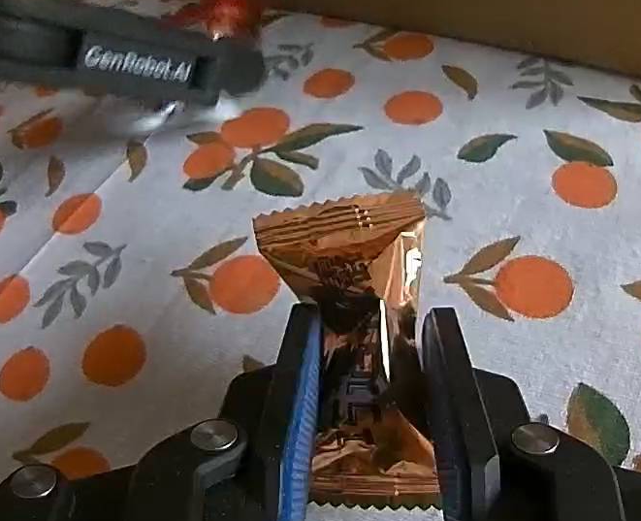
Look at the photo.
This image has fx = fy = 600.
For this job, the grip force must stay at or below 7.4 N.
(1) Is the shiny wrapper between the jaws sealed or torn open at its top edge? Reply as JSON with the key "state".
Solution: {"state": "sealed"}
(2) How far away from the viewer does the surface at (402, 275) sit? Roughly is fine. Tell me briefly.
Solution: 4 in, roughly.
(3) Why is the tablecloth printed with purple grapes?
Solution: The tablecloth is actually printed with orange fruit and leaves, not purple grapes.
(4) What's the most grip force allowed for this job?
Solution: 7.4 N
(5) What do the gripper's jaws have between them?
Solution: A shiny copper-coloured wrapped packet
